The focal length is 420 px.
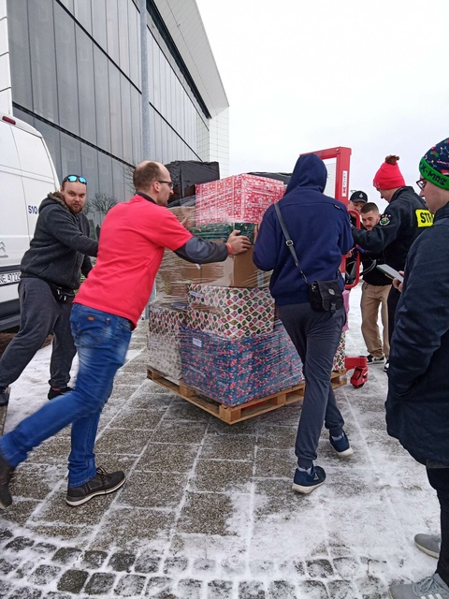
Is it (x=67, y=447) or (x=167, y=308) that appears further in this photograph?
(x=167, y=308)

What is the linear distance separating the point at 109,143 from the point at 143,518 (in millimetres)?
13780

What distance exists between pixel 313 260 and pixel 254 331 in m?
0.93

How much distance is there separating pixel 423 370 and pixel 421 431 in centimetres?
27

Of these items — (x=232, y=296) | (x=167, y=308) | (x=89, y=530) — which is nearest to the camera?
(x=89, y=530)

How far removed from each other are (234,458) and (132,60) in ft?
57.0

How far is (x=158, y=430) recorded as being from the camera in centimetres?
375

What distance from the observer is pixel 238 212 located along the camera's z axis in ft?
11.2

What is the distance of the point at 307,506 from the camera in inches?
105

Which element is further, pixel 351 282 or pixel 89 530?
pixel 351 282

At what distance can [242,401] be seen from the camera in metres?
3.48

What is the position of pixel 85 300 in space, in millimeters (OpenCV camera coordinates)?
(-854, 9, 2596)

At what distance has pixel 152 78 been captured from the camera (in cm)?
1958

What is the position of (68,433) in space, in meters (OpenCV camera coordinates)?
(-1.37, 1.18, 3.71)

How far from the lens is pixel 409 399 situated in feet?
5.90

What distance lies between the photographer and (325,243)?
2.81 meters

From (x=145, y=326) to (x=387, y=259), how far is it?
4.74 meters

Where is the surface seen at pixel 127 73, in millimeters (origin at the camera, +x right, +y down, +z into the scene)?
(-3650, -8516, 15906)

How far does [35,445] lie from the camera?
2.31 meters

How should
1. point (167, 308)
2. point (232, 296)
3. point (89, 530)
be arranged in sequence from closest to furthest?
point (89, 530), point (232, 296), point (167, 308)

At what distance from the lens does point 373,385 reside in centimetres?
491

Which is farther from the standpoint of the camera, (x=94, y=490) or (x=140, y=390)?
(x=140, y=390)

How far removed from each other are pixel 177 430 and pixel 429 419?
2.47m
